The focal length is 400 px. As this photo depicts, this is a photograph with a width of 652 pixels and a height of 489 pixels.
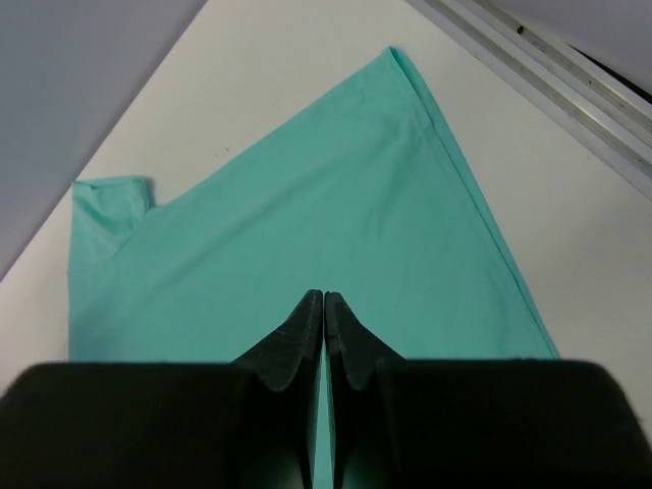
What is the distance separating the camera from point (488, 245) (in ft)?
1.24

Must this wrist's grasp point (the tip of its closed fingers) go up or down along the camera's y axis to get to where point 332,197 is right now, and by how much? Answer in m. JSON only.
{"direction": "up", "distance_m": 0.069}

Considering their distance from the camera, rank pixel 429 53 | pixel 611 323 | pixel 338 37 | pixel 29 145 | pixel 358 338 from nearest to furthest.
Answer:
1. pixel 358 338
2. pixel 611 323
3. pixel 429 53
4. pixel 338 37
5. pixel 29 145

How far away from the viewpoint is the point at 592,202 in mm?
346

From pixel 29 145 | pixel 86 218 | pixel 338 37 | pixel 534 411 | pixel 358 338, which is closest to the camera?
pixel 534 411

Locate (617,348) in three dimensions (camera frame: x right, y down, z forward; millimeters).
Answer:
(248, 89, 335)

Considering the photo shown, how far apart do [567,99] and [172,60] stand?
1.546 feet

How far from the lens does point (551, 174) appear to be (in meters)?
0.36

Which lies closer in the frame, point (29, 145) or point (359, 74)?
point (359, 74)

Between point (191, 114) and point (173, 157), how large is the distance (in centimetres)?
6.0

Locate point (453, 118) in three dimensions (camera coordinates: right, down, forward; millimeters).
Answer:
(128, -122, 393)

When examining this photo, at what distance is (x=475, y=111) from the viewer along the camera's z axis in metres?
0.39

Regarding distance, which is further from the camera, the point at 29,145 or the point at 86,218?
the point at 86,218

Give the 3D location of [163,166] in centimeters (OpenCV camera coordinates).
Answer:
(-21.3, -10.2, 53.0)

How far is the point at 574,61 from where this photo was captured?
358mm

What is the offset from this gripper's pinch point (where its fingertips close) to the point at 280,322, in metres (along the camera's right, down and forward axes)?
(-0.046, 0.071, 0.303)

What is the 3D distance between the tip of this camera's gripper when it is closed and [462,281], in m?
0.27

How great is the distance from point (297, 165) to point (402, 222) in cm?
13.7

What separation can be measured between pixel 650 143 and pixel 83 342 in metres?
0.70

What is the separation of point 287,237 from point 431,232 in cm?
15.8

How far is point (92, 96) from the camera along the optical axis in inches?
20.73

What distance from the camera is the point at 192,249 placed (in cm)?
50.6

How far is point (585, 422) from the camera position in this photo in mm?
30

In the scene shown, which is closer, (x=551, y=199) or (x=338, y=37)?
(x=551, y=199)

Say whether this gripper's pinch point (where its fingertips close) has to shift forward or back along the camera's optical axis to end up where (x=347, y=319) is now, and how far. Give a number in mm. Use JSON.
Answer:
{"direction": "back", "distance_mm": 39}

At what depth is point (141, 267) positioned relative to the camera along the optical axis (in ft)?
1.76

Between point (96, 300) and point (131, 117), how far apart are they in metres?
0.26
